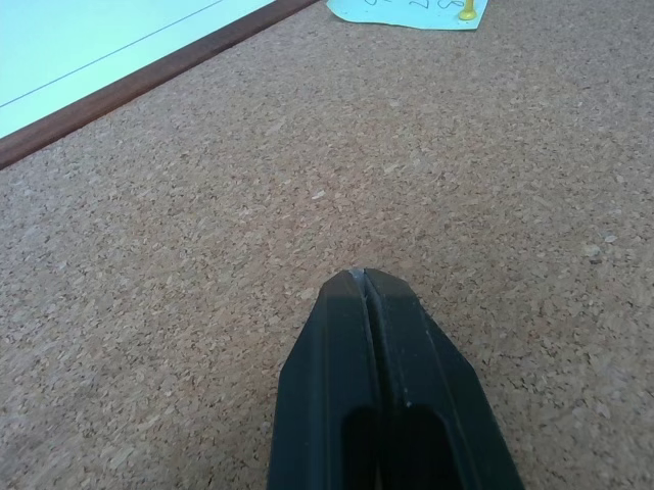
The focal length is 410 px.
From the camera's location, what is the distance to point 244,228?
0.12 m

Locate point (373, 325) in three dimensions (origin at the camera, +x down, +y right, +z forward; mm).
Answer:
(15, 9, 80)

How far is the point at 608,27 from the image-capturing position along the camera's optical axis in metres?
0.17

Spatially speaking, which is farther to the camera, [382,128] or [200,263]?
[382,128]

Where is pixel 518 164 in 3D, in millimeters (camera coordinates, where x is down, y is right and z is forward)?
(-27, 61, 126)

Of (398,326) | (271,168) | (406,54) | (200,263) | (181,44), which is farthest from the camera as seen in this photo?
(181,44)

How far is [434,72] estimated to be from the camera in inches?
6.31

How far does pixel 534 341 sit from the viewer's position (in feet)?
0.30

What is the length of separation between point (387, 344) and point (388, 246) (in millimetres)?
45

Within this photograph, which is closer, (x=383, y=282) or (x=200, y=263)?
(x=383, y=282)

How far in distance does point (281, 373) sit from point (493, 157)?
98mm

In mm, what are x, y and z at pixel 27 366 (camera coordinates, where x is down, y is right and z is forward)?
(31, -79, 104)

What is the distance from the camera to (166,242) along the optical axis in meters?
0.12

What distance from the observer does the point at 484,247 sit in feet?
0.36

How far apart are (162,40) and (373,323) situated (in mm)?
237

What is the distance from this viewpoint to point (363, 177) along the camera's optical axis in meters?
0.13

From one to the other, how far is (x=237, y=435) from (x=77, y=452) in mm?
37

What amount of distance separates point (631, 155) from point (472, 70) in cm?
6.6

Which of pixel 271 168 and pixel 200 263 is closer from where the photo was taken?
pixel 200 263

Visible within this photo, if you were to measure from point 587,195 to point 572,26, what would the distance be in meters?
0.10

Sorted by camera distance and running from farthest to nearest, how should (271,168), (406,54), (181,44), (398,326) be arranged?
(181,44)
(406,54)
(271,168)
(398,326)

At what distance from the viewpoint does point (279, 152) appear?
0.14m

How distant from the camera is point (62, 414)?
95mm
